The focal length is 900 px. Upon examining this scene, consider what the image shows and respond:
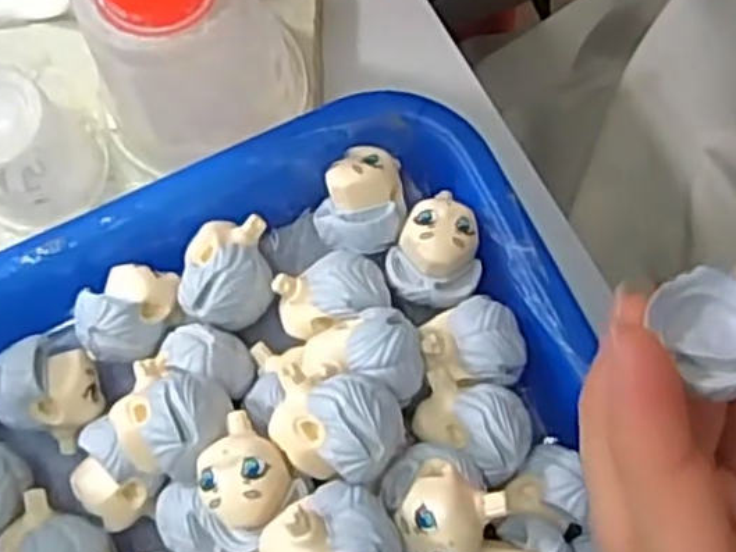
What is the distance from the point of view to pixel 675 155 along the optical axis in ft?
1.092

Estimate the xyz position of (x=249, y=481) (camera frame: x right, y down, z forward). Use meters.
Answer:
(-0.025, 0.043, 0.192)

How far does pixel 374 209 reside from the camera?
23.3 centimetres

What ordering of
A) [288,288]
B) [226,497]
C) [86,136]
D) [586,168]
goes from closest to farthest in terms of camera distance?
[226,497] < [288,288] < [86,136] < [586,168]

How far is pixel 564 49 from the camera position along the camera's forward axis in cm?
46.2

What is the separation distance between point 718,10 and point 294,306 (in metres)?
0.177

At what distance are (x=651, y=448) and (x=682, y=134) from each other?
0.209 meters

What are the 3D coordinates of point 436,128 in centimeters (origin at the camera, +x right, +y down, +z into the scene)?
(1.8, -4.0, 24.1)

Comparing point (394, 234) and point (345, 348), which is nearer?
point (345, 348)

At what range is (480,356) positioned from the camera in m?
0.220

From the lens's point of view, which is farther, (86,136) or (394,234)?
(86,136)

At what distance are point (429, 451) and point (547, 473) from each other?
0.032 meters

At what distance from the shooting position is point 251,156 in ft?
0.777

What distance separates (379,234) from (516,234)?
35 millimetres

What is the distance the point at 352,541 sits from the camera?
0.593 feet

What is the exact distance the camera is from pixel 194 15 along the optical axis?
8.03 inches

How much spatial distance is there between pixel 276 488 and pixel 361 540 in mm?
23

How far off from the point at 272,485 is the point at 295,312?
50mm

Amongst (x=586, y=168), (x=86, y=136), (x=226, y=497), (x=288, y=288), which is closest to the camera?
(x=226, y=497)

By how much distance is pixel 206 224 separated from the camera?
23.9cm

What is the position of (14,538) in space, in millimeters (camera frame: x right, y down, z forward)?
(-83, 62, 217)

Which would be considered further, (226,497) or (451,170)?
(451,170)

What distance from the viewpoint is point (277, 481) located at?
19.3 cm
